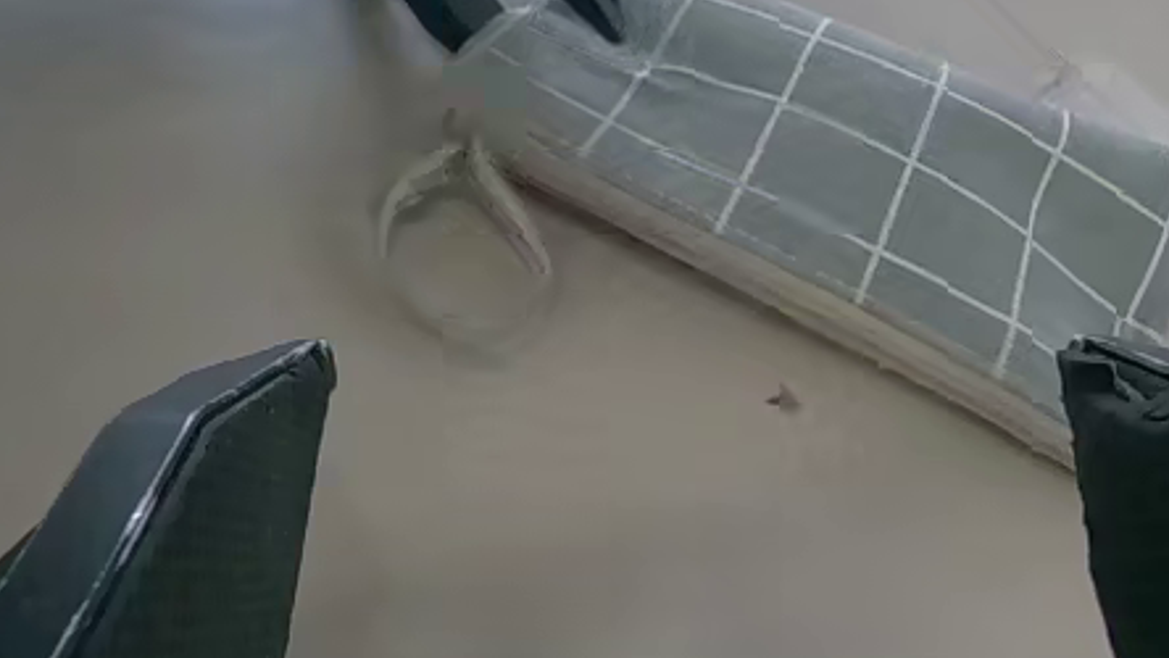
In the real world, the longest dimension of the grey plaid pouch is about 210 mm.
